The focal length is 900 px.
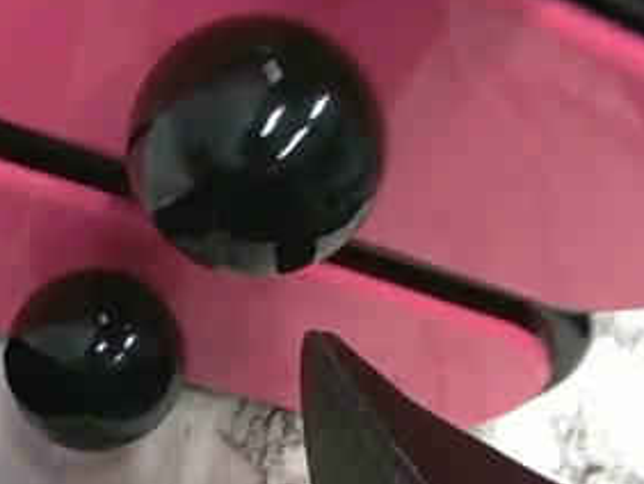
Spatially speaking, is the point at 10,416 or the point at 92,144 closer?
the point at 92,144

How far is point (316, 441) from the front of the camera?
0.132 metres

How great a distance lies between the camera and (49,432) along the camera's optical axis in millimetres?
141

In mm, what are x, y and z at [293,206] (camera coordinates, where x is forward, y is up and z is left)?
(99, 4, 3)

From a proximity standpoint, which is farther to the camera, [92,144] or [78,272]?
[78,272]

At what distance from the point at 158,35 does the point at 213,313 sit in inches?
2.54

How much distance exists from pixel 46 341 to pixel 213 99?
59 millimetres

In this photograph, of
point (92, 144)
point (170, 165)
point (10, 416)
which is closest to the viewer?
point (170, 165)

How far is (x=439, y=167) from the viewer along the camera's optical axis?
0.128 meters

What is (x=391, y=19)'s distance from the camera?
10.5cm

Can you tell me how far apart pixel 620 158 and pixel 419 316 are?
0.047 meters

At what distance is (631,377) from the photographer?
0.898 feet

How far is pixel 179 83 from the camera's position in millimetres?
98

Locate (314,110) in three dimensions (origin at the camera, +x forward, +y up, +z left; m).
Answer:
(0.097, 0.014, 0.001)

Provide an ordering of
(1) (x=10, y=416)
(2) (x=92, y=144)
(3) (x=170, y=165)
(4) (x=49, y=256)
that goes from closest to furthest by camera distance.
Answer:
(3) (x=170, y=165) → (2) (x=92, y=144) → (4) (x=49, y=256) → (1) (x=10, y=416)

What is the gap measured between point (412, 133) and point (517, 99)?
0.045 ft

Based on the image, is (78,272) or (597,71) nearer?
(597,71)

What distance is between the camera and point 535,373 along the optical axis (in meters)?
0.179

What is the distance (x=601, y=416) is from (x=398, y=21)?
182 mm

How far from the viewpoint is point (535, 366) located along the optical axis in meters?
0.176

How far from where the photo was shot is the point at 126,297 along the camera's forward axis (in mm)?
140

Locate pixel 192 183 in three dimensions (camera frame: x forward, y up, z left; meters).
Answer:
(0.098, 0.006, 0.014)

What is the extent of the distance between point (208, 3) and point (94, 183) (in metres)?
0.042
